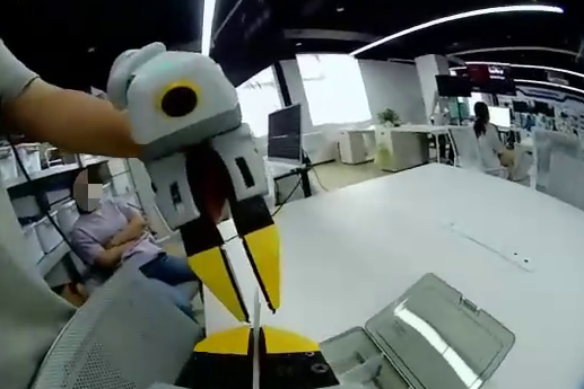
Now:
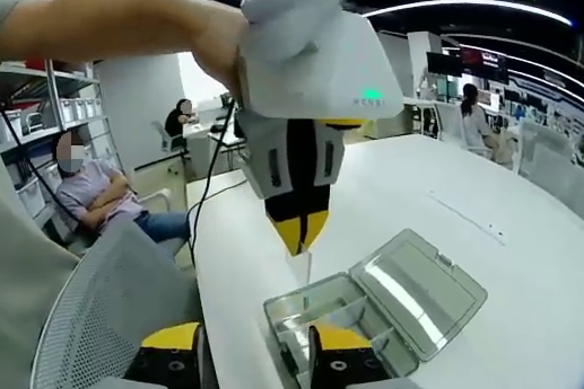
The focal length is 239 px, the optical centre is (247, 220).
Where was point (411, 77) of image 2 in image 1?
[423, 104]
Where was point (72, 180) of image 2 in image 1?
[89, 218]
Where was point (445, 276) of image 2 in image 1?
[470, 322]
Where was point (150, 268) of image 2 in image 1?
[154, 319]
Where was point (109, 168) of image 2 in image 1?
[126, 208]
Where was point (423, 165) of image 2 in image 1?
[442, 196]
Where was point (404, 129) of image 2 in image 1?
[421, 158]
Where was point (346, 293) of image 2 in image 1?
[362, 349]
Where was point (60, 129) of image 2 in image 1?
[79, 165]
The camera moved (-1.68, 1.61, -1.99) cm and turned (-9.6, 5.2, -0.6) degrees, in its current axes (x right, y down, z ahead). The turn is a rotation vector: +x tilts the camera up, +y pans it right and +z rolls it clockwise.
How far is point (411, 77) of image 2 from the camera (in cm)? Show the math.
Same point in image 1: (423, 104)
Lens distortion: too large to triangulate
Depth by eye ≈ 390.8 cm
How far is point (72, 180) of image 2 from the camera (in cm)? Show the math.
Same point in image 1: (89, 218)
Lens distortion: too large to triangulate
Depth by eye ≈ 100.3 cm
